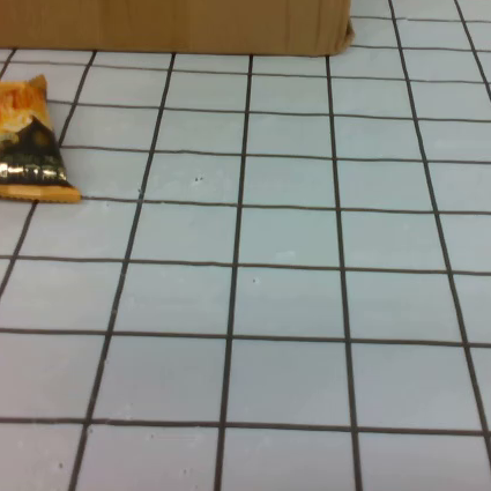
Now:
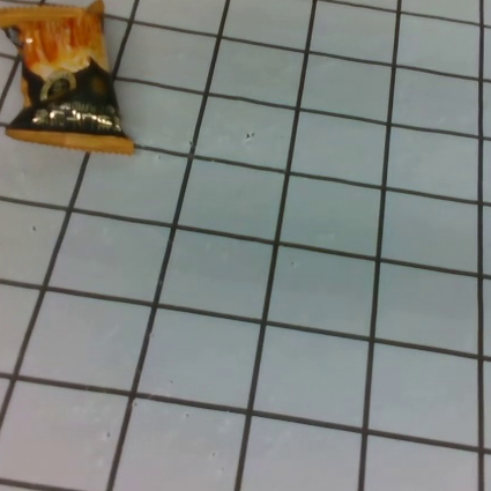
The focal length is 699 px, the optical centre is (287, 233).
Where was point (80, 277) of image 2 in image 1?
[26, 316]
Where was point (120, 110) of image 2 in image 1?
[66, 171]
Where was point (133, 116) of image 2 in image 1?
[79, 174]
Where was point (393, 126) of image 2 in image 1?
[338, 160]
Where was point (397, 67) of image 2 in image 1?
[335, 116]
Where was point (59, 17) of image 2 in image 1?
[2, 90]
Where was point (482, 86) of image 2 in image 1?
[417, 123]
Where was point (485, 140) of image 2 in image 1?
[430, 162]
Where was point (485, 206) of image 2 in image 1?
[442, 214]
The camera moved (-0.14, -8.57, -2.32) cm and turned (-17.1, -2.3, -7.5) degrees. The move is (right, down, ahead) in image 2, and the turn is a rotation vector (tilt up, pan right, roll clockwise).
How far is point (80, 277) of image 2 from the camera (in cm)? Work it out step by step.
Match in image 1: (26, 316)
Lens distortion: small
Without the rotation = (26, 316) rotated by (17.1, 2.3, 7.5) degrees = (59, 73)
Parallax in y = 73 - 277 = -204 px
Pixels from centre = 73 - 233 = -160 px
Depth = (focal length · move down - pixels from centre · move ahead) / parallax = (699 · (-8.57) - (-160) · (-2.32)) / (-204) = (-5990.43 - 371.2) / (-204) = -6361.63 / (-204) = 31.2 cm
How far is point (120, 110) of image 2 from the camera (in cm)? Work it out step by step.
Match in image 1: (66, 171)
Lens distortion: small
Without the rotation = (66, 171) rotated by (17.1, 2.3, 7.5) degrees = (105, -79)
Parallax in y = -79 - 110 = -189 px
Pixels from centre = -79 - 233 = -312 px
Depth = (focal length · move down - pixels from centre · move ahead) / parallax = (699 · (-8.57) - (-312) · (-2.32)) / (-189) = (-5990.43 - 723.84) / (-189) = -6714.27 / (-189) = 35.5 cm
